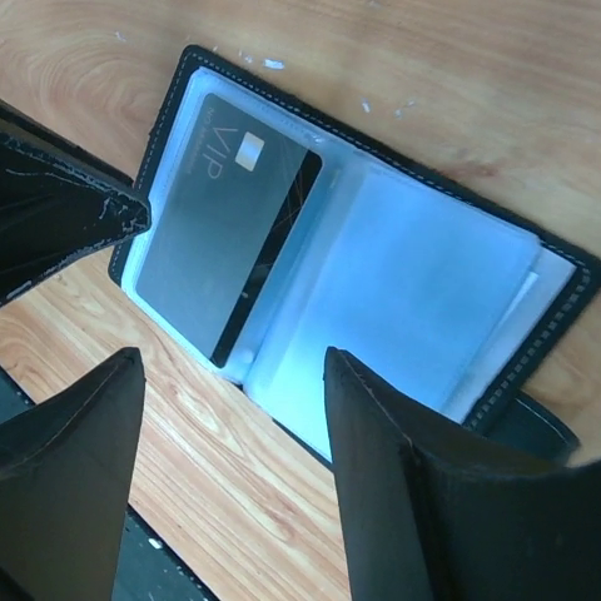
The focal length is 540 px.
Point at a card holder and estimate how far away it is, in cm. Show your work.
Pixel: (313, 247)
Edges: (270, 413), (405, 158)
Apparent size = √((405 − 270)² + (413 − 158)²) = 289 px
Actual size ≈ 9.7 cm
Depth = focal length × actual size / apparent size = 540 × 9.7 / 289 = 18.1 cm
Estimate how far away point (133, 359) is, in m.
0.135
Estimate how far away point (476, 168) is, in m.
0.150
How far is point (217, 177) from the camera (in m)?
0.193
